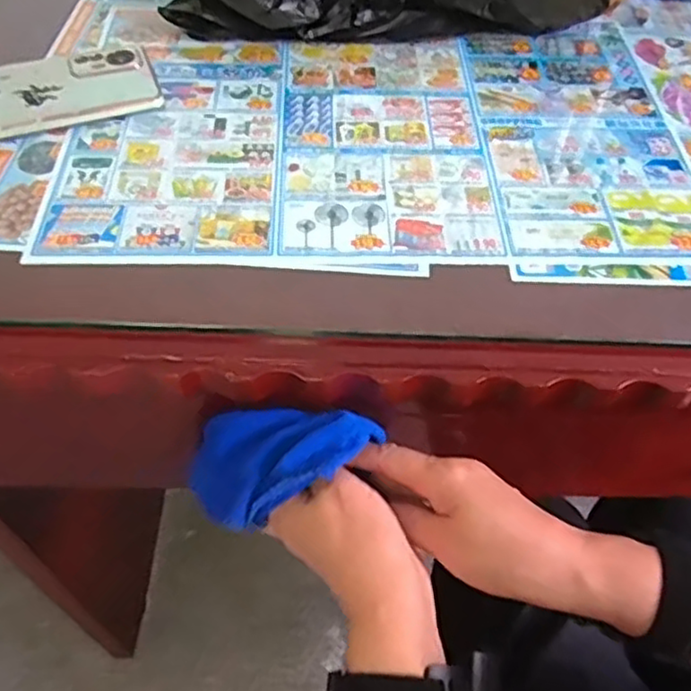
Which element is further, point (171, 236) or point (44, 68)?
point (44, 68)

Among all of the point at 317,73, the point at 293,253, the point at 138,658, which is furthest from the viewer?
the point at 138,658

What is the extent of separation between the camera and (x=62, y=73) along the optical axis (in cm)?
49.8

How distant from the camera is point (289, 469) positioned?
0.371m

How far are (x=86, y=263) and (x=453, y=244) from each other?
22.1 cm

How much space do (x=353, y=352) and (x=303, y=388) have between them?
0.034 meters

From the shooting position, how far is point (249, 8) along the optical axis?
51.4 cm

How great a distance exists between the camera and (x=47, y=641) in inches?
39.13

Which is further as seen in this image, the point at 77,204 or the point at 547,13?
the point at 547,13

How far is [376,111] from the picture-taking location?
1.647 ft

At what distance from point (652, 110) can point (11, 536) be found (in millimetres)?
635

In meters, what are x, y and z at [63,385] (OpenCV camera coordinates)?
(-0.154, 0.022, 0.382)

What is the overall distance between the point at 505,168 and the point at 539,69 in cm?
13.4

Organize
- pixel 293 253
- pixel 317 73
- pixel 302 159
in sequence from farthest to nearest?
pixel 317 73, pixel 302 159, pixel 293 253

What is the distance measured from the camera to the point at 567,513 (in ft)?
2.083

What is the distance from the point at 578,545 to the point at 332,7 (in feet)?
1.443

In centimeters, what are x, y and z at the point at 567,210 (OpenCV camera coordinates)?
(14.7, -9.0, 44.6)

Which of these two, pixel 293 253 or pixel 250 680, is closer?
pixel 293 253

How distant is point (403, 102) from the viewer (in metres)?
0.509

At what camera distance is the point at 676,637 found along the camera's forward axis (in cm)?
33.4

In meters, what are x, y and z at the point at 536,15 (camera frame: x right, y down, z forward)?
(0.153, -0.265, 0.535)

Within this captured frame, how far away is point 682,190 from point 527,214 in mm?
115

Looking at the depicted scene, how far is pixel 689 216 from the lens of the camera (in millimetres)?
446
